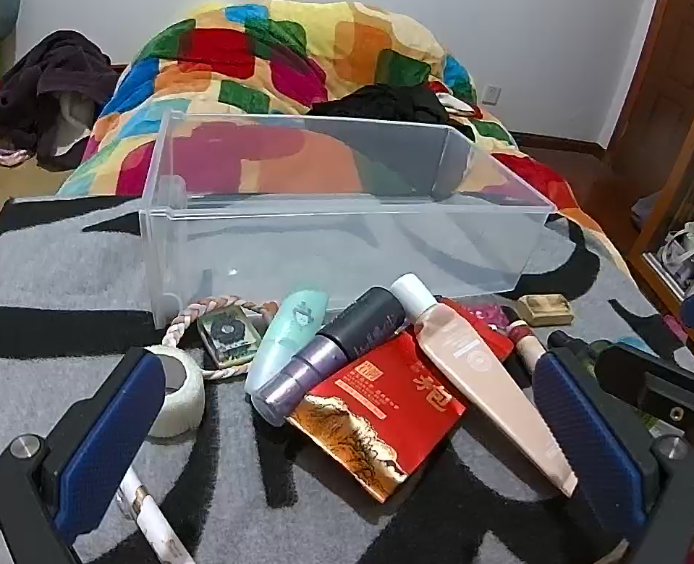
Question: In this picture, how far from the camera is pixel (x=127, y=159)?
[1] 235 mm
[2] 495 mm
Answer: 2

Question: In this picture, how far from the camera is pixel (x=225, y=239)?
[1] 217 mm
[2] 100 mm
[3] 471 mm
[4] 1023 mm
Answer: 1

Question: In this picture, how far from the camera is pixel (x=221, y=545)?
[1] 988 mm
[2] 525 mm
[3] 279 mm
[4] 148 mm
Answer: 4

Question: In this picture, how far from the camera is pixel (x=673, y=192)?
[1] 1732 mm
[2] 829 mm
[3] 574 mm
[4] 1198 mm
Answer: 4

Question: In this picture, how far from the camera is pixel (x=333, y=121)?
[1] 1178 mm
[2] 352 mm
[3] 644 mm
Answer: 2

